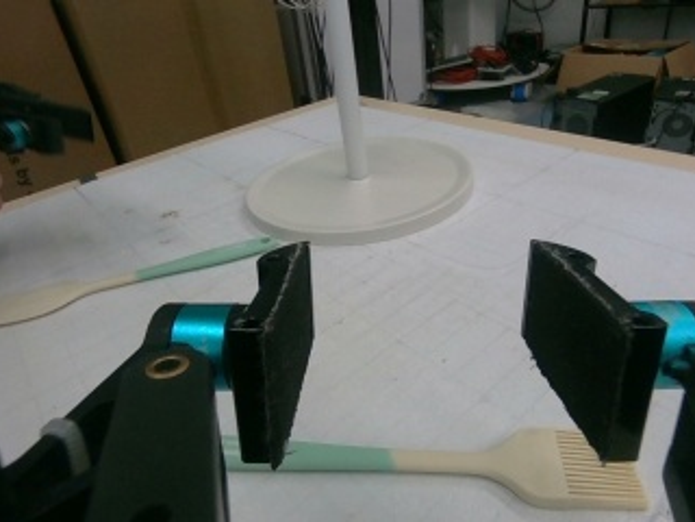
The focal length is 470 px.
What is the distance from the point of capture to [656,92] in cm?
155.4

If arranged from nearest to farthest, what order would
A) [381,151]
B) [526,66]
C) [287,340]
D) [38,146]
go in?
[287,340] → [38,146] → [381,151] → [526,66]

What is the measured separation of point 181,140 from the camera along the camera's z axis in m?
1.818

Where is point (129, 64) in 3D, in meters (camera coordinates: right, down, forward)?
(-0.737, -0.665, 1.624)

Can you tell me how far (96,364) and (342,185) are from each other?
0.240 meters

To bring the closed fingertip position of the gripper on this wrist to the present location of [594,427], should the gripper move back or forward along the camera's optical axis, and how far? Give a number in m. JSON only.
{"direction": "back", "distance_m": 0.034}

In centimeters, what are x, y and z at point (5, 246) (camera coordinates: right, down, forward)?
(-31.1, -1.3, 44.2)

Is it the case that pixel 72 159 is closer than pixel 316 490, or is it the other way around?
pixel 316 490

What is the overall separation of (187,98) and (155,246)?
1.565 meters

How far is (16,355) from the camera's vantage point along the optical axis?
0.995 feet

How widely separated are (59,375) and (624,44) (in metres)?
3.079

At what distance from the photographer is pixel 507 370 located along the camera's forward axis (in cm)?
23.4

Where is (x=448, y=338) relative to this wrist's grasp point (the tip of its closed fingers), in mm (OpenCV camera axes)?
(41, 35, 148)

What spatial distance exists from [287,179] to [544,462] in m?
0.345

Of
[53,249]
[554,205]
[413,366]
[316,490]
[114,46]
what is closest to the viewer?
[316,490]

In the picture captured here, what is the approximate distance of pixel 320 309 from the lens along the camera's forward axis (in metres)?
0.297

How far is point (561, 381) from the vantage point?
0.089m

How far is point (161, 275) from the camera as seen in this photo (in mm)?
357

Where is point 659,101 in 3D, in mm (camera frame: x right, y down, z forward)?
(1026, -526, 1490)

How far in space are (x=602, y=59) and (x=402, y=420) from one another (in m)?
2.617

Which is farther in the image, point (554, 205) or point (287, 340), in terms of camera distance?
point (554, 205)

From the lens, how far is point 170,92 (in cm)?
173.9

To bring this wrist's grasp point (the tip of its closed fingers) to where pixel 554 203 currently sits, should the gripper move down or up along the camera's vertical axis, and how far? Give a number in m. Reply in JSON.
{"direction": "up", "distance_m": 0.054}

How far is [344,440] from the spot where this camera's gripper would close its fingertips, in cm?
12.7

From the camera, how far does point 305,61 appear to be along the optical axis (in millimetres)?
2152

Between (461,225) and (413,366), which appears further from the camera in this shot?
(461,225)

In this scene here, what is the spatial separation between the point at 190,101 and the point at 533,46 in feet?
7.672
